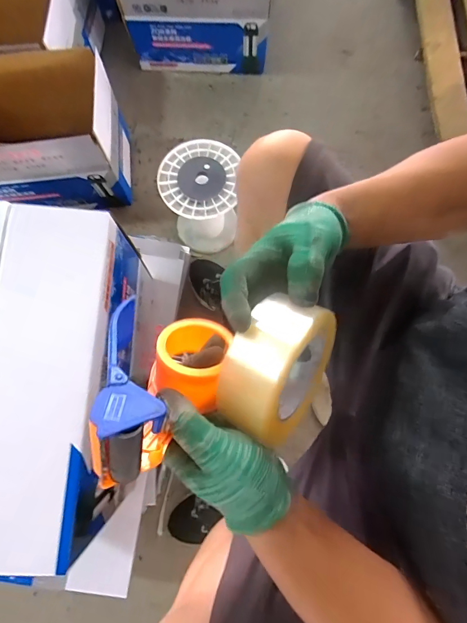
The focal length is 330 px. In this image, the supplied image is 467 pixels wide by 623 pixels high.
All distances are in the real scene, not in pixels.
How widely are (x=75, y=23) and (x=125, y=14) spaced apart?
136mm

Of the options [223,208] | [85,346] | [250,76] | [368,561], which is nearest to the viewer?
[368,561]

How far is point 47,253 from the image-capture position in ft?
1.393

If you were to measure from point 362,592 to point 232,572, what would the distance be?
0.510ft

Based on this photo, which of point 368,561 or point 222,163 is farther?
point 222,163

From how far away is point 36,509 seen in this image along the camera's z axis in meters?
0.359

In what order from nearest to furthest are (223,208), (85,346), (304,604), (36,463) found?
(304,604) → (36,463) → (85,346) → (223,208)

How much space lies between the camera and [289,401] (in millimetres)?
310

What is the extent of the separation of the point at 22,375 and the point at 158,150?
31.33 inches

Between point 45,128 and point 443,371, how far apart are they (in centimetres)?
108.7

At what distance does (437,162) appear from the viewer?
337 mm

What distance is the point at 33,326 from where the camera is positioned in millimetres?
430

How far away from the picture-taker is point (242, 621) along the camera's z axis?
1.067ft

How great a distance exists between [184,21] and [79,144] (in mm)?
507

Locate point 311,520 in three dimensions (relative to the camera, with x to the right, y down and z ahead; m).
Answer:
(0.062, 0.170, 0.275)

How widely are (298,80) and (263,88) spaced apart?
4.51 inches

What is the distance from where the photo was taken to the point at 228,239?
0.915m

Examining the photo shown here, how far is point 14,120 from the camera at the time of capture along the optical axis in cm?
84.3

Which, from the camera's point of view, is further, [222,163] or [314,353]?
[222,163]

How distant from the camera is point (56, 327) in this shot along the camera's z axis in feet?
1.462

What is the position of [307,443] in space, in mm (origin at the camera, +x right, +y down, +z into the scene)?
(173, 319, 808)

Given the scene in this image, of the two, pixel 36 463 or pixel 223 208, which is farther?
pixel 223 208

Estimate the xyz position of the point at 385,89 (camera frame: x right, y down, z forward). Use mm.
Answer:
(453, -671, 1005)
